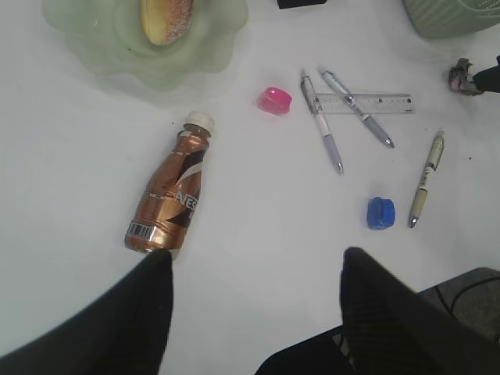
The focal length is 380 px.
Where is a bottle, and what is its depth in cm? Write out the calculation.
Pixel: (160, 223)
Opposite edges: (153, 175), (199, 194)
Apparent span = √((199 − 153)² + (194 − 175)²) = 50 px
Physical span ≈ 5.2 cm
Distance = focal length × physical span / apparent span = 380 × 5.2 / 50 = 39.5 cm
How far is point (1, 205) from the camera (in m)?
0.410
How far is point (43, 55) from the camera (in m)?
0.449
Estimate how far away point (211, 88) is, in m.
0.487
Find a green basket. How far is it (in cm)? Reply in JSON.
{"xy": [436, 19], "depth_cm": 53.3}
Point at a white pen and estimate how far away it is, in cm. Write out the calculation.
Pixel: (306, 85)
Opposite edges: (300, 72), (342, 174)
Apparent span = √((342 − 300)² + (174 − 72)²) = 110 px
Physical span ≈ 14.9 cm
Distance = focal length × physical span / apparent span = 380 × 14.9 / 110 = 51.5 cm
